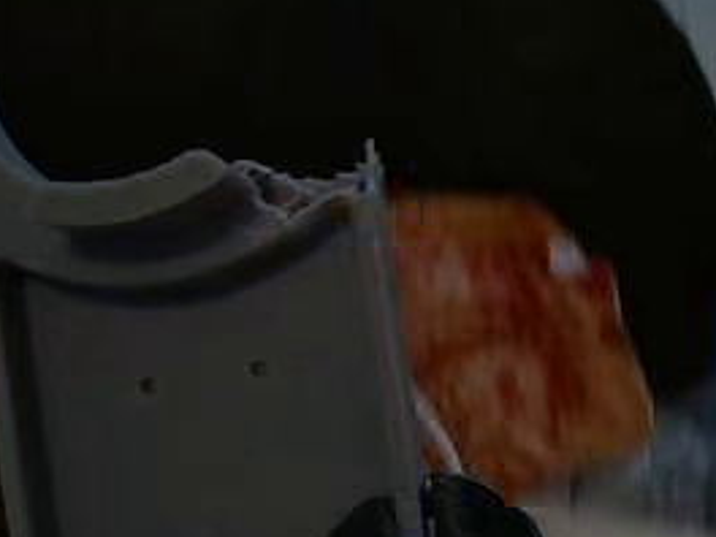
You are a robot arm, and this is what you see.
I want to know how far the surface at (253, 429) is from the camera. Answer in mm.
127 mm
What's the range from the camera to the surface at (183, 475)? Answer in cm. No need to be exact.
13 cm
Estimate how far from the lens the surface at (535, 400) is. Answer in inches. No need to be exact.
12 in
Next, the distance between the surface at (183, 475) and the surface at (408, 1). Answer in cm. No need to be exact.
28 cm
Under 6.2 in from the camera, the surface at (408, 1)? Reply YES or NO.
NO
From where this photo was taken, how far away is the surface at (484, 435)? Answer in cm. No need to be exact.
30 cm
